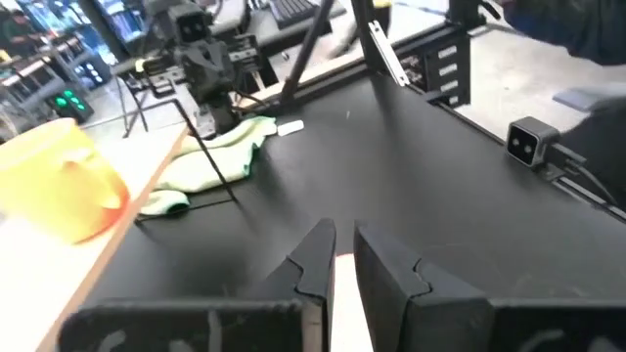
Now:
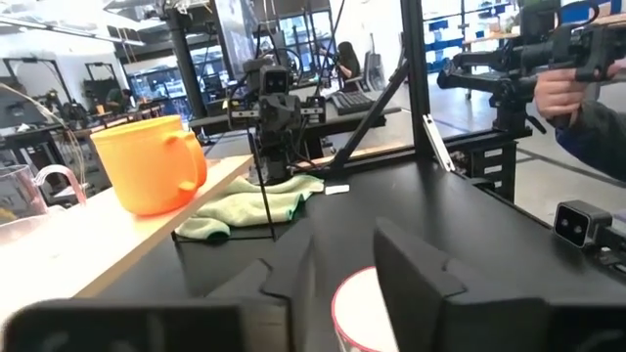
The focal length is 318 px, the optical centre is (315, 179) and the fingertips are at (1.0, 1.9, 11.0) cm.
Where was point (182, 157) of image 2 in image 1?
[90, 179]
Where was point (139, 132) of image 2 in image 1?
[25, 163]
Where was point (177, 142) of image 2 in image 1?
[77, 165]
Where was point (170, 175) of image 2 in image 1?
[86, 198]
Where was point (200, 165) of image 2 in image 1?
[115, 183]
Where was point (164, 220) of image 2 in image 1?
[107, 235]
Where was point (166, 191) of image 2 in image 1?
[90, 214]
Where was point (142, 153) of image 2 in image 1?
[40, 185]
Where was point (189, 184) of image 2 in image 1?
[112, 203]
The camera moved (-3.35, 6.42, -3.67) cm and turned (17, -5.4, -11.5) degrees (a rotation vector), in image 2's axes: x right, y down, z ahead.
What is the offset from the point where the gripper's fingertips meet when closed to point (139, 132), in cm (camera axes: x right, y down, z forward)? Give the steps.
In image 1: (25, 163)
Lens distortion: small
Corrected for the turn = (25, 163) rotated by (-17, 5.4, 11.5) degrees = (74, 204)
Shift in y = 204 − 132 = 72 px
Pixels from centre = 204 − 179 = 25 px
Depth = (focal length × move down − pixels from centre × move ahead) ÷ shift = (318 × 6.42 − 25 × (-3.67)) ÷ 72 = (2041.56 − (-91.75)) ÷ 72 = 2133.31 ÷ 72 = 29.6 cm
Right of the camera ≈ -16.6 cm
Down from the camera ≈ -4.4 cm
Offset = (right, down, depth) − fingertips = (-16.6, -4.4, 29.6) − (1.0, 1.9, 11.0) = (-17.6, -6.3, 18.6) cm
Between the fingers? no
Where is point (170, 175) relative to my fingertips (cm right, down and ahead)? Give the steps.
In image 1: (86, 198)
Lens distortion: small
Corrected for the turn = (86, 198) rotated by (-17, 5.4, 11.5) degrees = (112, 249)
Shift in y = 249 − 175 = 74 px
Pixels from centre = 249 − 179 = 70 px
Depth = (focal length × move down − pixels from centre × move ahead) ÷ shift = (318 × 6.42 − 70 × (-3.67)) ÷ 74 = (2041.56 − (-256.9)) ÷ 74 = 2298.46 ÷ 74 = 31.1 cm
Right of the camera = (x − centre x) × depth ÷ focal length = (170 − 315) × 31.1 ÷ 318 = -14.2 cm
Down from the camera = (y − centre y) × depth ÷ focal length = (175 − 179) × 31.1 ÷ 318 = -0.4 cm
Offset = (right, down, depth) − fingertips = (-14.2, -0.4, 31.1) − (1.0, 1.9, 11.0) = (-15.2, -2.3, 20.1) cm
Between the fingers? no
